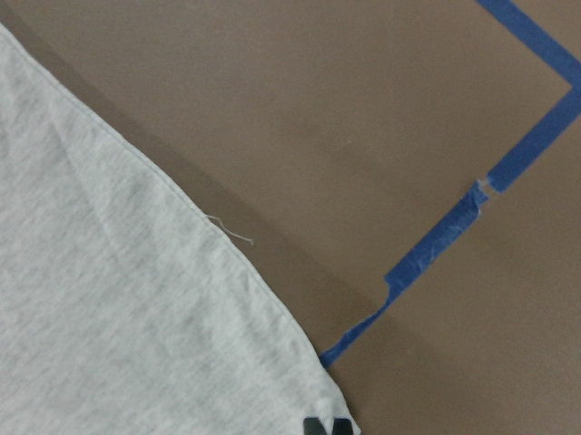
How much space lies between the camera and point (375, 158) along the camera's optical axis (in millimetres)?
184

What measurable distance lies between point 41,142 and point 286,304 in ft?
0.44

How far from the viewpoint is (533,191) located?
0.584 ft

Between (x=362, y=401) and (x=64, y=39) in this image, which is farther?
(x=64, y=39)

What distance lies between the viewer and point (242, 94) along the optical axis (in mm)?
191

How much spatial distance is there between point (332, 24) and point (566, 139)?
11.3 centimetres

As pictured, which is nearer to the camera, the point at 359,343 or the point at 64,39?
the point at 359,343

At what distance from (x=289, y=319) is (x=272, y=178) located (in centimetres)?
6.2

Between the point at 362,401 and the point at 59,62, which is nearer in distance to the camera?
the point at 362,401

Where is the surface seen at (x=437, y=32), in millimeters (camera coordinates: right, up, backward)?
(64, 82, -186)

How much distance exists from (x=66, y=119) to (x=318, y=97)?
11.6 cm

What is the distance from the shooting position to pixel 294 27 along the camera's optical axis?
0.19 metres

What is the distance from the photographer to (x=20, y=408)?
18.6cm

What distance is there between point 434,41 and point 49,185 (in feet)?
0.61

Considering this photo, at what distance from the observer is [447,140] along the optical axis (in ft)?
0.60

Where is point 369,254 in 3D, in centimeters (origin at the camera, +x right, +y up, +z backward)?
(3.4, -1.7, -18.2)

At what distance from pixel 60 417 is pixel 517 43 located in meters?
0.26

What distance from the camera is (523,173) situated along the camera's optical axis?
17.9 cm

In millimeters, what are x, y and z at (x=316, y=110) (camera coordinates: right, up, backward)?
(11, 48, -188)

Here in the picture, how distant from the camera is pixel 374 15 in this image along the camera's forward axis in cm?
18.9

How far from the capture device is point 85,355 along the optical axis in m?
0.19
